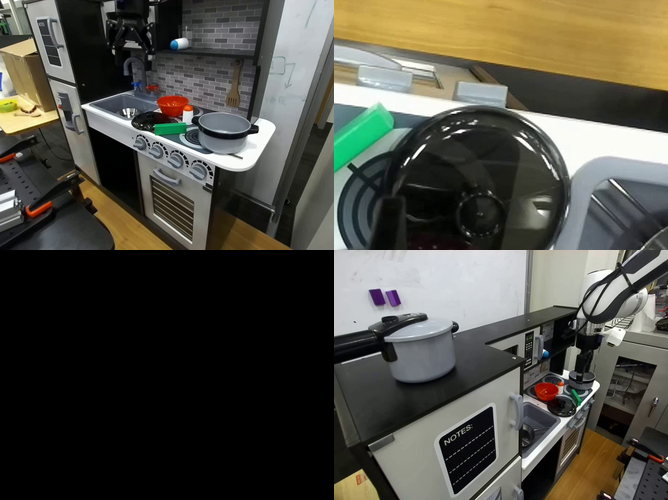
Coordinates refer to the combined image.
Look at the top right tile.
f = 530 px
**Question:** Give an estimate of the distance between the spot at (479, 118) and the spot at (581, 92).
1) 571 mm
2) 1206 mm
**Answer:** 1

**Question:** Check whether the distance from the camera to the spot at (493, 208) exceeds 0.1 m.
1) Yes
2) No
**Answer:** 1

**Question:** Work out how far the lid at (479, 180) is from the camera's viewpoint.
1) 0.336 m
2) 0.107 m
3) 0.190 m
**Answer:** 1

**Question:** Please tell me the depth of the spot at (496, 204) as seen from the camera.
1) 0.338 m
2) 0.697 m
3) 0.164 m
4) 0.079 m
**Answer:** 1

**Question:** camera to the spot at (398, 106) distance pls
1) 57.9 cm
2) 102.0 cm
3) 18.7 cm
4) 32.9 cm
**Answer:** 4

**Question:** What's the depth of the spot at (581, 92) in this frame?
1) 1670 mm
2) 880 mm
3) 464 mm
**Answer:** 2

